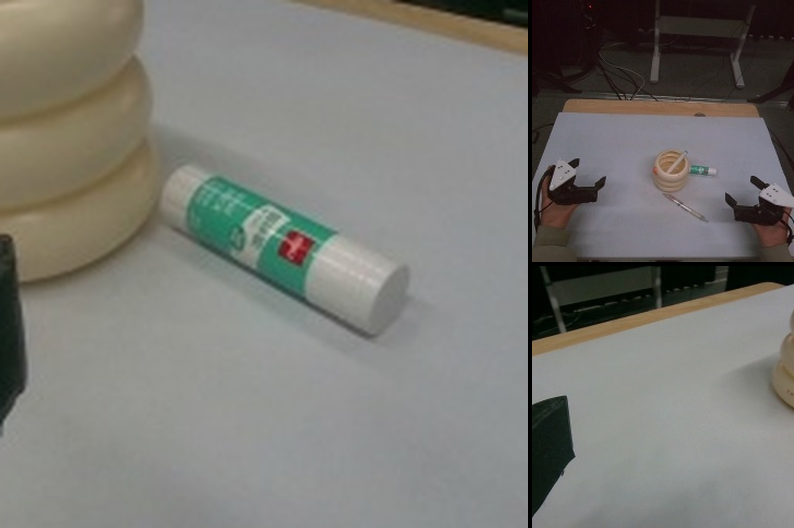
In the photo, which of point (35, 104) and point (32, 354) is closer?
point (35, 104)

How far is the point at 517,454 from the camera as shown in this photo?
19.1 cm

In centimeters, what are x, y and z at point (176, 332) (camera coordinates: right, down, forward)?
(-2.9, 2.3, 22.9)

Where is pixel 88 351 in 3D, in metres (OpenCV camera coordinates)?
(-0.056, 0.028, 0.223)

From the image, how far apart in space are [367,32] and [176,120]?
160mm

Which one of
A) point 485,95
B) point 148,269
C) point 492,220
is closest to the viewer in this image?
point 148,269

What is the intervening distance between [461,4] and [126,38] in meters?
1.922

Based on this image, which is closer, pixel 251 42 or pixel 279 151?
pixel 279 151

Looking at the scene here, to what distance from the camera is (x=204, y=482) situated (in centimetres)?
18.6

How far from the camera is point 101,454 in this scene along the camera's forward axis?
7.62 inches

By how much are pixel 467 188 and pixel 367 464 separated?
0.479 feet

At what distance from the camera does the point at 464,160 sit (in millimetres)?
308

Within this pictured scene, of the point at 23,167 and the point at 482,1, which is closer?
the point at 23,167

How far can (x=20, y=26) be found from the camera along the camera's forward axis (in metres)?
0.190

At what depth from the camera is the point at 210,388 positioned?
0.690 ft

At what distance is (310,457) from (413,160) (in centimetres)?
16.4

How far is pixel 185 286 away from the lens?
246 millimetres

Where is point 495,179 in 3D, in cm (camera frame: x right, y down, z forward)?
(10.2, -3.7, 29.6)

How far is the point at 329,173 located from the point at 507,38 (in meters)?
0.252

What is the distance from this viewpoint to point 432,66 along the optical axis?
38.7 cm

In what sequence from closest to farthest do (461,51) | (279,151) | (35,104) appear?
(35,104) → (279,151) → (461,51)

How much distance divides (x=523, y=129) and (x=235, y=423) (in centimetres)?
21.9

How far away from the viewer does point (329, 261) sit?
221mm
